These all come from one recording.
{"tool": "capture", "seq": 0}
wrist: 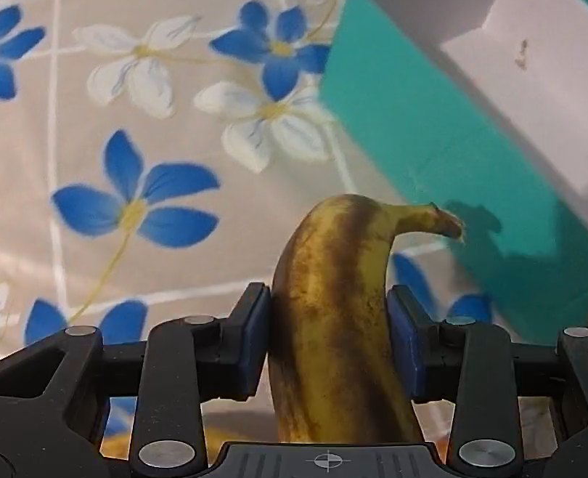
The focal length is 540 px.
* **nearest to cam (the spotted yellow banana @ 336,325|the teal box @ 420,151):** The spotted yellow banana.
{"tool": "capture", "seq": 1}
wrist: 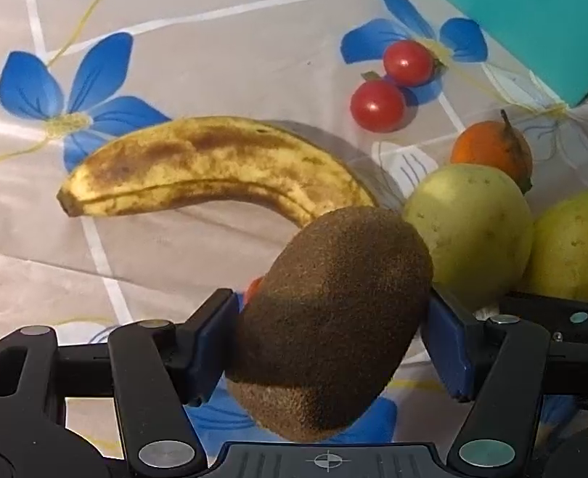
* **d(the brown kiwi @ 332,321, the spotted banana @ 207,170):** 11 centimetres.
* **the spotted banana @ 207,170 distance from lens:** 22 centimetres.
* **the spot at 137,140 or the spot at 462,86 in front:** The spot at 137,140.
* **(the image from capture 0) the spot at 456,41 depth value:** 46 centimetres.
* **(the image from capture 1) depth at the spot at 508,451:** 6 centimetres.
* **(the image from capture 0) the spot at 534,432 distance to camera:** 29 centimetres.
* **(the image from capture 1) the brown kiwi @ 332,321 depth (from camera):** 12 centimetres.
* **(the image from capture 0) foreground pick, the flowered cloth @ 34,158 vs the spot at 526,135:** The flowered cloth @ 34,158.
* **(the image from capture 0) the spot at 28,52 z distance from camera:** 39 centimetres.
